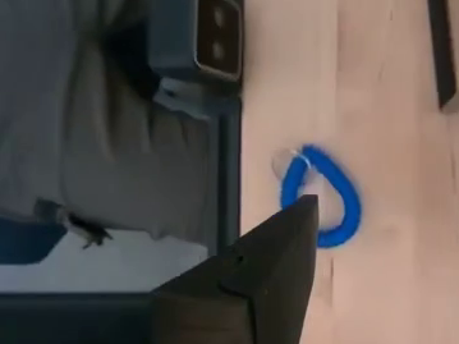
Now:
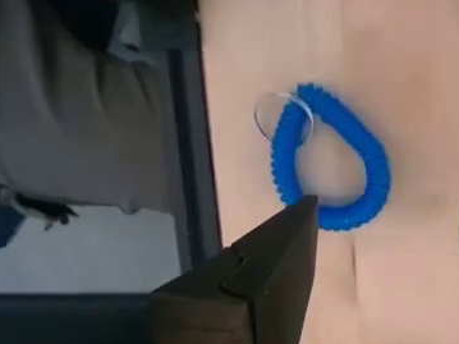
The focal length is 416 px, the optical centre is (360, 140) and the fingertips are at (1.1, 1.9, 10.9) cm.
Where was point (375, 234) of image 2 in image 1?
[348, 254]
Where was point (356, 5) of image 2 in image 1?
[346, 95]
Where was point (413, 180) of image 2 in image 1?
[377, 216]
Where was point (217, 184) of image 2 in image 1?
[241, 212]
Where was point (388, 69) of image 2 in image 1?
[364, 139]
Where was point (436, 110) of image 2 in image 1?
[395, 169]
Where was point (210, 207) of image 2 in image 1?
[234, 227]
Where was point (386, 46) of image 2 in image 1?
[364, 123]
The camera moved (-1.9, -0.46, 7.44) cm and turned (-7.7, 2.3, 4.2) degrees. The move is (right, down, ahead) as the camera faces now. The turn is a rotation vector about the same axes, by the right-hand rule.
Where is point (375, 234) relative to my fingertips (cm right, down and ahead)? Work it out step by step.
In image 1: (348, 254)
Lens distortion: small
With the camera's turn undone = (348, 254) rotated by (7.7, -2.3, -4.2) degrees = (338, 197)
Disparity in x = 338 - 375 = -37 px
Pixels from centre = 338 - 360 = -22 px
Depth = (focal length × move right - pixels from centre × move ahead) / disparity = (416 × (-1.9) - (-22) × 7.44) / (-37) = (-790.4 - (-163.68)) / (-37) = -626.72 / (-37) = 16.9 cm
Right of the camera = (x - centre x) × depth / focal length = (375 - 360) × 16.9 / 416 = 0.6 cm
Down from the camera = (y - centre y) × depth / focal length = (234 - 140) × 16.9 / 416 = 3.8 cm
From the fingertips = (right, down, depth) - fingertips = (0.6, 3.8, 16.9) - (1.1, 1.9, 10.9) = (-0.5, 1.9, 6.0) cm
Would closing now pinch that exact spot? no
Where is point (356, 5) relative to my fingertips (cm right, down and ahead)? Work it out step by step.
In image 1: (346, 95)
Lens distortion: small
With the camera's turn undone = (346, 95) rotated by (7.7, -2.3, -4.2) degrees = (323, 39)
Disparity in y = 39 - 5 = 34 px
Pixels from centre = 39 - 140 = -101 px
Depth = (focal length × move down - pixels from centre × move ahead) / disparity = (416 × (-0.46) - (-101) × 7.44) / 34 = (-191.36 - (-751.44)) / 34 = 560.08 / 34 = 16.5 cm
Right of the camera = (x - centre x) × depth / focal length = (356 - 360) × 16.5 / 416 = -0.2 cm
Down from the camera = (y - centre y) × depth / focal length = (5 - 140) × 16.5 / 416 = -5.4 cm
From the fingertips = (right, down, depth) - fingertips = (-0.2, -5.4, 16.5) - (1.1, 1.9, 10.9) = (-1.3, -7.3, 5.6) cm
Would closing now pinch that exact spot? no
